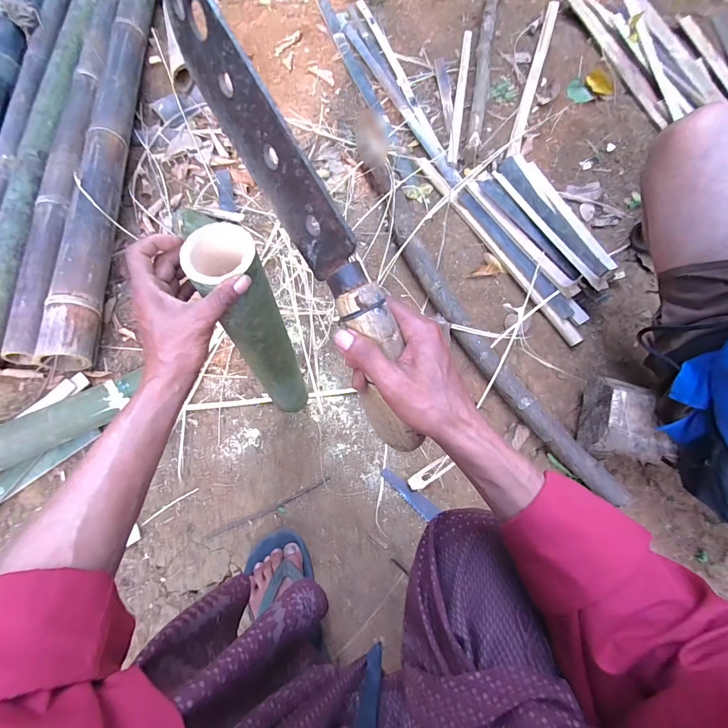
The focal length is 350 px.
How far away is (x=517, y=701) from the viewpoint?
0.853 feet

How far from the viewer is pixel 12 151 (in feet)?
2.853

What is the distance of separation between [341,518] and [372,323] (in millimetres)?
487

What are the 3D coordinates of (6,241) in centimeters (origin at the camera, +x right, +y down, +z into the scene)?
(-75.9, -26.0, 75.2)

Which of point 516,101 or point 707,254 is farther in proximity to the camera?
point 516,101

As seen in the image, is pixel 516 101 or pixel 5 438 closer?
pixel 5 438

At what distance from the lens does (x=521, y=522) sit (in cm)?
25.4

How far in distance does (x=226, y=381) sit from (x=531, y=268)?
2.312ft

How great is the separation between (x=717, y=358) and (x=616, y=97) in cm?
105.3

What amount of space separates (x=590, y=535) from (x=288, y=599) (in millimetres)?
273

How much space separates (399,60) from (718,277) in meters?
1.136

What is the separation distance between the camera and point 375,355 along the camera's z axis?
0.243m

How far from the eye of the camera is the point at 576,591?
0.237 meters

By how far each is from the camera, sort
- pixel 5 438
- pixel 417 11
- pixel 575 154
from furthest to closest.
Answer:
1. pixel 417 11
2. pixel 575 154
3. pixel 5 438

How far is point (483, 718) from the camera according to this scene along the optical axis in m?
0.261

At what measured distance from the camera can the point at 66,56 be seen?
3.310 feet

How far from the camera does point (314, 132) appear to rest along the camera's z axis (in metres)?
0.994

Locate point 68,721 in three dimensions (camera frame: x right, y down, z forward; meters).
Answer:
(-0.145, 0.176, 0.174)

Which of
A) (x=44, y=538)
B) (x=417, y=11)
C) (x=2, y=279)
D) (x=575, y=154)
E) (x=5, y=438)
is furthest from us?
(x=417, y=11)

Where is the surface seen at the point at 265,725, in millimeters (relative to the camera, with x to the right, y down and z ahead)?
(-69, 253, 249)

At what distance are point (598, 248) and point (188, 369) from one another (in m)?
0.943

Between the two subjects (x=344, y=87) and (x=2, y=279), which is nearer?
(x=2, y=279)

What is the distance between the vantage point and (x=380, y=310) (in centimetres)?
24.9
